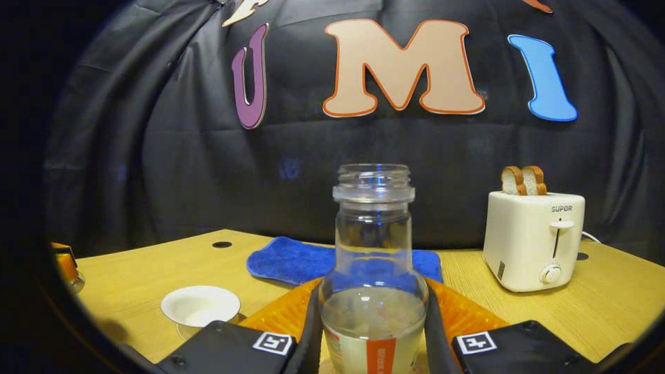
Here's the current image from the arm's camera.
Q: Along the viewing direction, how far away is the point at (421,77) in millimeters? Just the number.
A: 416
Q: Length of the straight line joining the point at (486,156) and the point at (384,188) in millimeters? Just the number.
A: 433
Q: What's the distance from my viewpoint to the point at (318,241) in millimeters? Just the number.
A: 580
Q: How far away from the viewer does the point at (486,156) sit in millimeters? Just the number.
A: 394
